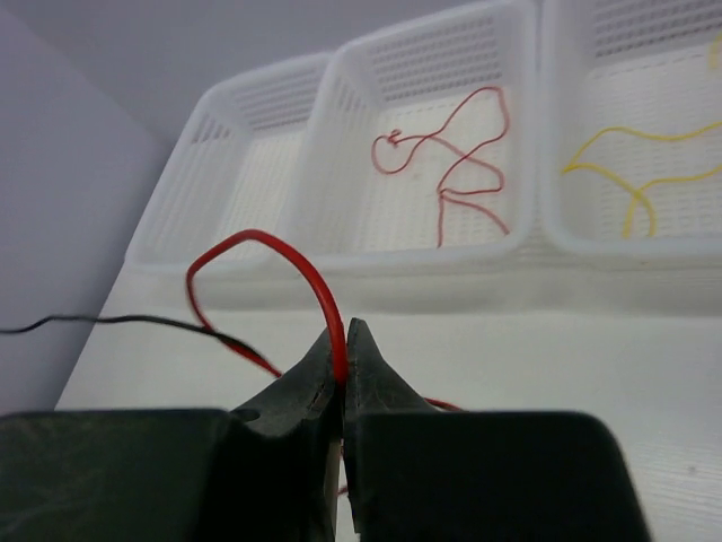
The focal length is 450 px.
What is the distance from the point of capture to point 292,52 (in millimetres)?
640

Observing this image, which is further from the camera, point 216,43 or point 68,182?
point 68,182

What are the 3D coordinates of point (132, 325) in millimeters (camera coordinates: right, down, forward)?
(-358, 80, 687)

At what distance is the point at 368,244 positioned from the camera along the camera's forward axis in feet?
1.806

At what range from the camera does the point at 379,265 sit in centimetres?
41.1

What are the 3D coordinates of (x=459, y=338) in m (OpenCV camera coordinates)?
(0.098, 0.065, 0.452)

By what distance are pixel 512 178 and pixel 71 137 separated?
2.351ft

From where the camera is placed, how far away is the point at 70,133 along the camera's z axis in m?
0.744

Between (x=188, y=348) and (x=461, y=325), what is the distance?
0.377m

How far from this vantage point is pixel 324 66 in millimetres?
624

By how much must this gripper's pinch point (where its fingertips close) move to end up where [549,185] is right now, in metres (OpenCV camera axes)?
(0.161, -0.093, 0.222)

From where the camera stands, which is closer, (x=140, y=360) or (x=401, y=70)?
(x=401, y=70)

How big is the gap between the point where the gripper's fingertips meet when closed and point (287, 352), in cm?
40.4

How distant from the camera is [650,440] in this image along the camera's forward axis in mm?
344

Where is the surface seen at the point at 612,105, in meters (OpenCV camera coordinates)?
(0.278, -0.188, 0.493)

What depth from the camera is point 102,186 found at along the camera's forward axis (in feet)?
2.591

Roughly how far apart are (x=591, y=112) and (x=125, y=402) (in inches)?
27.53

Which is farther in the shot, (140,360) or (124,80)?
(124,80)

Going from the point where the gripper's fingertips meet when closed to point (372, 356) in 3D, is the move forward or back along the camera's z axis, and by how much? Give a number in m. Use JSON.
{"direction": "back", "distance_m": 0.039}

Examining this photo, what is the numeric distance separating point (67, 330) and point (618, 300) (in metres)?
0.799

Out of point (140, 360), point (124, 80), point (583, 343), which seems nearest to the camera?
point (583, 343)

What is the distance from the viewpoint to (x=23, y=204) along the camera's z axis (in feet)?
2.236

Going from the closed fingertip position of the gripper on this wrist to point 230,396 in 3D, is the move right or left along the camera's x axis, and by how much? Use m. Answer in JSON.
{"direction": "left", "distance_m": 0.156}

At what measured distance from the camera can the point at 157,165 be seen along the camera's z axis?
889 mm

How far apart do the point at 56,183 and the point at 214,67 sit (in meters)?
0.324

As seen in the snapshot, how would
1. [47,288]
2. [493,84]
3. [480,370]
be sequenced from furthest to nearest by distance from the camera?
[47,288] → [493,84] → [480,370]

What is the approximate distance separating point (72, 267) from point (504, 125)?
0.713 meters
